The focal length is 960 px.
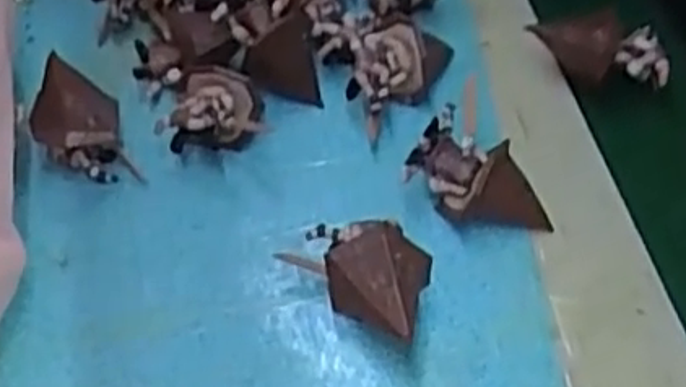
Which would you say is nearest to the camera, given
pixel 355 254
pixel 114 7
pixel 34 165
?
pixel 355 254

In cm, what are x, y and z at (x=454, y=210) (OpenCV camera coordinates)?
(7.8, 1.2, 67.1)

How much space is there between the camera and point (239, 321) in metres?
0.64

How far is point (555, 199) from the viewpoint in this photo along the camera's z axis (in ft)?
2.27

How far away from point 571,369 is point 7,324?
14.62 inches

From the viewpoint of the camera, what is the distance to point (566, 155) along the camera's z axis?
27.86 inches

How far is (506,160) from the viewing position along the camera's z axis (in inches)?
25.89

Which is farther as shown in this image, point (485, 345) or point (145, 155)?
point (145, 155)

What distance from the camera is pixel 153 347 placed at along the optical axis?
24.69 inches

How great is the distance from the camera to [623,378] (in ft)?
1.94

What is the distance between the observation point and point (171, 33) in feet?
2.50

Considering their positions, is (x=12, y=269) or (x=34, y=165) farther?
(x=34, y=165)

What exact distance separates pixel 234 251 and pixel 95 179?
0.420 feet

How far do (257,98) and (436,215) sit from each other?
17.2 centimetres

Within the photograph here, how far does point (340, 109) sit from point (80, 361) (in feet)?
0.88

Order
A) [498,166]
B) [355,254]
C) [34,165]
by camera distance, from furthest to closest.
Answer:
[34,165], [498,166], [355,254]

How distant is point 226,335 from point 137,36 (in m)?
0.29

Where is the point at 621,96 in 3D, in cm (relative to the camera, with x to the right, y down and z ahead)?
(21.1, -7.3, 73.0)

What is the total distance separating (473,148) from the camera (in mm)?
659

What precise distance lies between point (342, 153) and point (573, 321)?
0.689 ft

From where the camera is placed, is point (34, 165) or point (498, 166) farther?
point (34, 165)

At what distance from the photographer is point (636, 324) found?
62.0cm

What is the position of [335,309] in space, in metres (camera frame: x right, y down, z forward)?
(-0.005, 0.076, 0.627)
